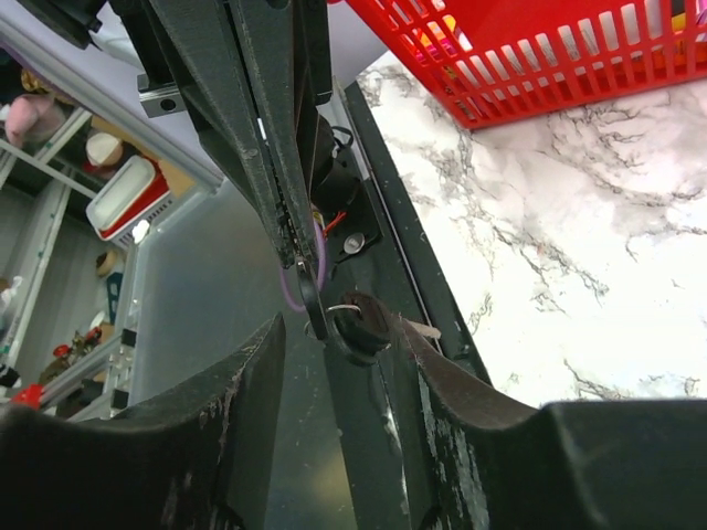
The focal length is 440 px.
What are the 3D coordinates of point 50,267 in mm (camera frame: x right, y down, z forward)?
(-1731, 2, 2424)

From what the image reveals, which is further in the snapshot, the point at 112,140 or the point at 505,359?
the point at 112,140

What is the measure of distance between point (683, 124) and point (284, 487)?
19.78 inches

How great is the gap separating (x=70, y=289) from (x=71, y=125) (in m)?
0.944

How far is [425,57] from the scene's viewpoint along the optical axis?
414 millimetres

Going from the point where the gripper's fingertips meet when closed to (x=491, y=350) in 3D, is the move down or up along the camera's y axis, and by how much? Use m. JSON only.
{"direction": "down", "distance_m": 0.054}

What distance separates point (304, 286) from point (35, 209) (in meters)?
3.015

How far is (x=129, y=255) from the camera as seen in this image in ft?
3.100

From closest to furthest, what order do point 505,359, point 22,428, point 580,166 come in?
point 22,428 → point 505,359 → point 580,166

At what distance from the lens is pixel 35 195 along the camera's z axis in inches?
103.24

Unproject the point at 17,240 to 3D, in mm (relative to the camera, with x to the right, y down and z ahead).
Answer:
(-1897, -152, 2394)

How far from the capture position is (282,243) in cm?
14.2

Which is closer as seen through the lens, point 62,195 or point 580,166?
point 580,166

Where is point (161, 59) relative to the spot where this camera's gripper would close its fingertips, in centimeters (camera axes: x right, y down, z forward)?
(-7.0, -10.1, 1.9)

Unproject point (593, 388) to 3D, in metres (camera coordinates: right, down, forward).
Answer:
(0.178, 0.090, 0.322)

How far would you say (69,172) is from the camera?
239.1 centimetres

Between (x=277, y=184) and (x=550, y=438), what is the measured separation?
0.121m

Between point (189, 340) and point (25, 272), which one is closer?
point (189, 340)

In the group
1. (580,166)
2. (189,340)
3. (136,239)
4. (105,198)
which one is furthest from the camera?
(105,198)

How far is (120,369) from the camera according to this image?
730mm

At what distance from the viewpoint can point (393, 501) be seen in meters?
0.369

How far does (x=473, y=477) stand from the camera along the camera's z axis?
2.13 inches

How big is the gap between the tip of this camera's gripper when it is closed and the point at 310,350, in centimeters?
36.5

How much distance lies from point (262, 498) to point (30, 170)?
3.073 meters

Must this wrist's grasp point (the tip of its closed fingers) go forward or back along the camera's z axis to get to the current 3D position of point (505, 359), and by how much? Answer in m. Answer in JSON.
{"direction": "forward", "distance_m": 0.221}

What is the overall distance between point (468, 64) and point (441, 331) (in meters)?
0.256

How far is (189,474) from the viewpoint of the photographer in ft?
0.200
